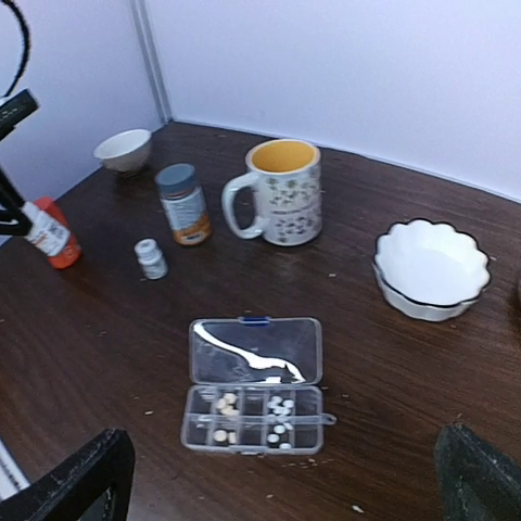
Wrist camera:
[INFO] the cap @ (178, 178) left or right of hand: left
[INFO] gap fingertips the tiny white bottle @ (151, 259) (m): 0.402
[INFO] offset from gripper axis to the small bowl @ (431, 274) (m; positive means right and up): [0.185, -0.102]
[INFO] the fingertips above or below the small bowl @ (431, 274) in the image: below
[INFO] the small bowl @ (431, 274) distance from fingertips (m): 0.384
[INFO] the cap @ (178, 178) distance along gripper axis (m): 0.387
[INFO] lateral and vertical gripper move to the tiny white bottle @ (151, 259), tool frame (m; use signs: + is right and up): [-0.166, -0.098]
